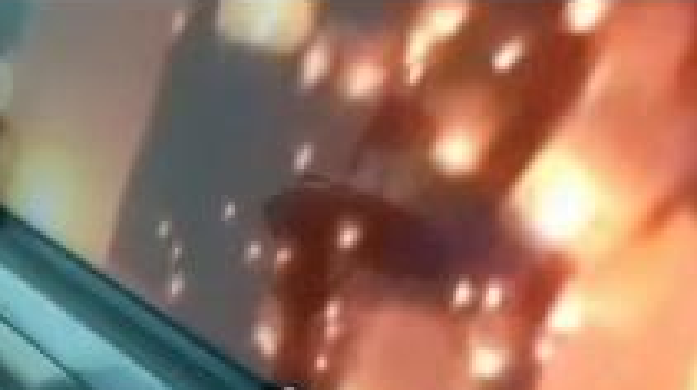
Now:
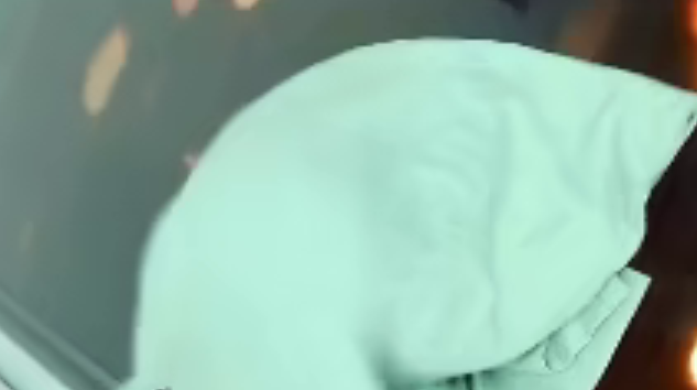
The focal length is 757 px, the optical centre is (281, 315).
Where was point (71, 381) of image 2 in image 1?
[17, 264]
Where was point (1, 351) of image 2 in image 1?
out of view
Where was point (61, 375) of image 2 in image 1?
[4, 257]
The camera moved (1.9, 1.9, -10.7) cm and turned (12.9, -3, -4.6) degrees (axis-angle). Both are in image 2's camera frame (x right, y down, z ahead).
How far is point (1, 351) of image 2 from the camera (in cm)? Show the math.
Match in image 1: out of view, so can't triangulate
Depth by eye ≈ 79.8 cm
